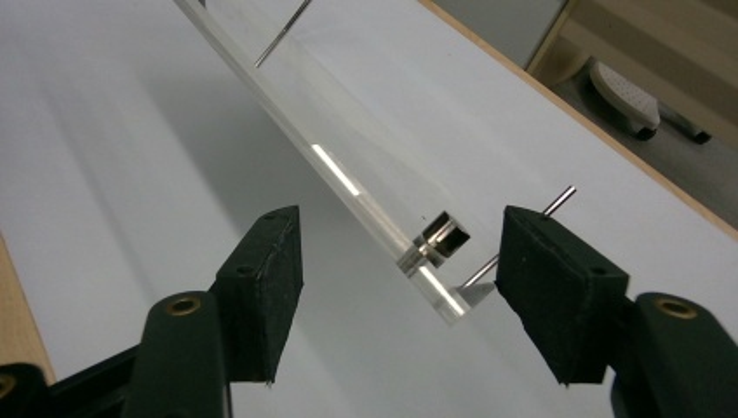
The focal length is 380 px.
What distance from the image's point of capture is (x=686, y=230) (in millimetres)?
355

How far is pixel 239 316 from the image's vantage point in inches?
2.78

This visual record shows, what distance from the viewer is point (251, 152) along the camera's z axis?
0.293 meters

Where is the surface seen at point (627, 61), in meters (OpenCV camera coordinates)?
(0.837, -0.474, 1.212)

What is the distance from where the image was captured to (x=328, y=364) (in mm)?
212

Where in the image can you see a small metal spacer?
(441, 237)

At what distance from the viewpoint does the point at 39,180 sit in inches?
9.54

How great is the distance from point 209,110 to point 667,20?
4.459ft

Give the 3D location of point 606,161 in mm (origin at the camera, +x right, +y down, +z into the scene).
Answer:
(250, -50, 395)

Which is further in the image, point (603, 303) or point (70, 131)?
point (70, 131)

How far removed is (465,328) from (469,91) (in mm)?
273

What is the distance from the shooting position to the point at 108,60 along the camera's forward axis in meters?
0.321

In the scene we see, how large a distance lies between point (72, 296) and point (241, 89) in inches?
8.12

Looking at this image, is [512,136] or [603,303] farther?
[512,136]

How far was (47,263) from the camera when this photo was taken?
0.213 m

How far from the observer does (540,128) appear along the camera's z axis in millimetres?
403

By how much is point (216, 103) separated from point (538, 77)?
153.4 cm

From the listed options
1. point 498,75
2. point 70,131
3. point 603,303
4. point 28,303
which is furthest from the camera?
point 498,75
